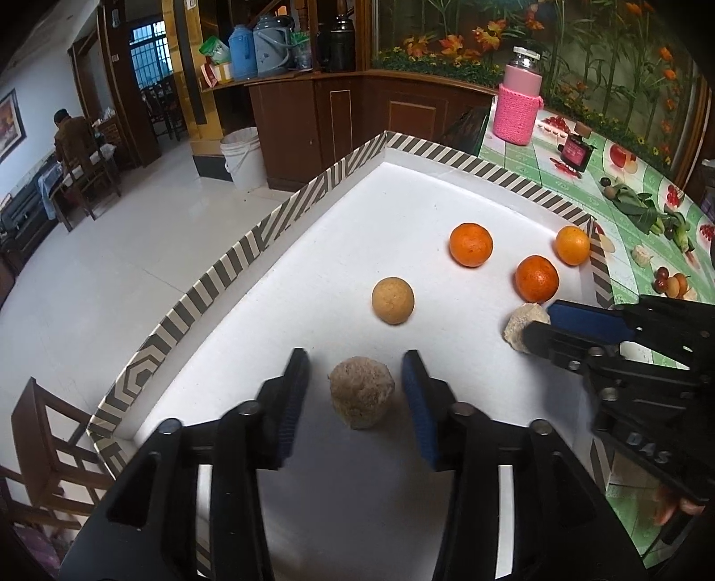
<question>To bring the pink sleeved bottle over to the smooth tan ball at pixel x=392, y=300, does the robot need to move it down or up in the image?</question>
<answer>down</answer>
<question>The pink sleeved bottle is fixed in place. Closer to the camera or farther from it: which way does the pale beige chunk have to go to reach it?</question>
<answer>farther</answer>
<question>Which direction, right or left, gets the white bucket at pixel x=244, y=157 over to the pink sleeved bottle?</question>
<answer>right</answer>
